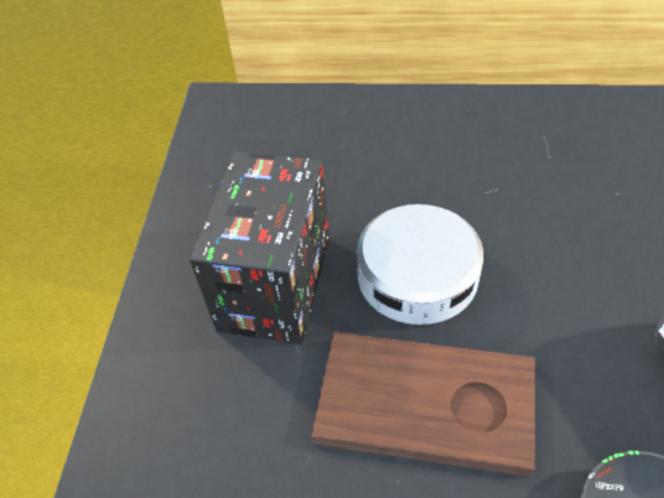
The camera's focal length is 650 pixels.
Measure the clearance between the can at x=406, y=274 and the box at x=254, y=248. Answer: 2.7 cm
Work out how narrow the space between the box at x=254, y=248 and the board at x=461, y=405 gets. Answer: 2.1 cm
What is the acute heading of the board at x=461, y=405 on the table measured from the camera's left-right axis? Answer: 10°
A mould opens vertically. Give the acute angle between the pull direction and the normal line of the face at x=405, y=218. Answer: 0°
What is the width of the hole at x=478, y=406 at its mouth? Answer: 3.3 cm
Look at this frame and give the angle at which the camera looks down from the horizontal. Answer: 51°
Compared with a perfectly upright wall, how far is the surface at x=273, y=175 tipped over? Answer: 90°
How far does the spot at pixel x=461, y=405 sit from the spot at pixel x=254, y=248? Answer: 15.8 cm
